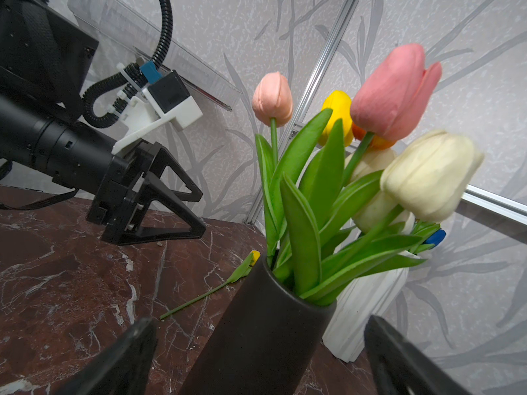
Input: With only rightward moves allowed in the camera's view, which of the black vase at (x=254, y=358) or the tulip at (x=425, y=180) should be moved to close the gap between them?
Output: the black vase
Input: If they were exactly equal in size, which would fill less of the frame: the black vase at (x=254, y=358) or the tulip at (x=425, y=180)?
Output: the black vase
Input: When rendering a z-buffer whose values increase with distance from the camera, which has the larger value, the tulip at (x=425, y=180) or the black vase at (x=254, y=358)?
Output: the black vase
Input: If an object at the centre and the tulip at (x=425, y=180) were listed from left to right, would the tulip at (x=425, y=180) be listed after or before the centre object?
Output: after
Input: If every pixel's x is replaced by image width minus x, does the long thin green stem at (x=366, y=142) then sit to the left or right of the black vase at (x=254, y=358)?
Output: left
